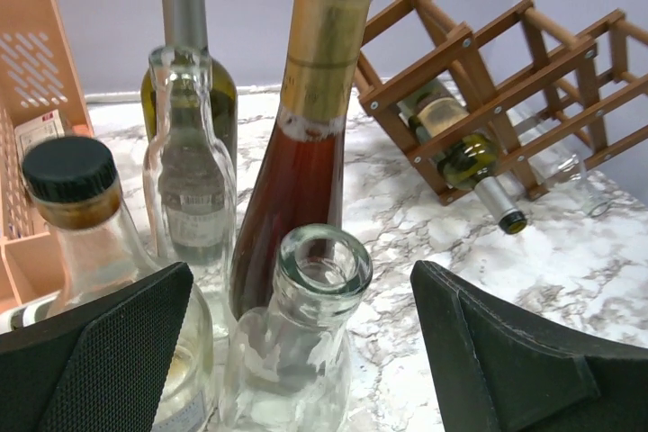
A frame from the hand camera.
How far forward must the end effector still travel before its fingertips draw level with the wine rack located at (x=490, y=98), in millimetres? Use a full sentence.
Looking down the gripper's axis, the fingertips are behind the wine rack located at (x=490, y=98) by 309mm.

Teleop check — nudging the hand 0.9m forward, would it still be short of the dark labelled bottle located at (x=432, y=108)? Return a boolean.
False

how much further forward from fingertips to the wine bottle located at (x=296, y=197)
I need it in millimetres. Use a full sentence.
For the fingertips to be even with the wine bottle located at (x=296, y=197), the arm must advance 49mm.

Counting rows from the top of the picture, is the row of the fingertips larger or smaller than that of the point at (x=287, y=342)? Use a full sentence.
The row number is smaller for the fingertips.

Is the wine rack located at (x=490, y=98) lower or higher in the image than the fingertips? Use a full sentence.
In the image, the wine rack located at (x=490, y=98) appears higher than the fingertips.

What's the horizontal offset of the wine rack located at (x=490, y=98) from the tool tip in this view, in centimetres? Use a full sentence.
In the left-right direction, the wine rack located at (x=490, y=98) is displaced from the claw by 20.4cm to the right.

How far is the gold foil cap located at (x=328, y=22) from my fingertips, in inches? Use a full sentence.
The Euclidean distance from the gripper fingertips to the gold foil cap located at (x=328, y=22) is 3.6in.

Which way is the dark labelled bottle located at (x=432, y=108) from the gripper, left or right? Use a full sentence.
For alignment with the dark labelled bottle located at (x=432, y=108), the direction of travel is right.

